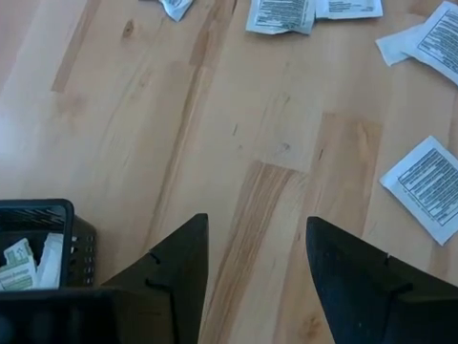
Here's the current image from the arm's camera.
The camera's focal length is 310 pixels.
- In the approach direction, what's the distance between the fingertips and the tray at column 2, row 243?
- about 0.098 m
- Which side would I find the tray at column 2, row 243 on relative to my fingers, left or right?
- left
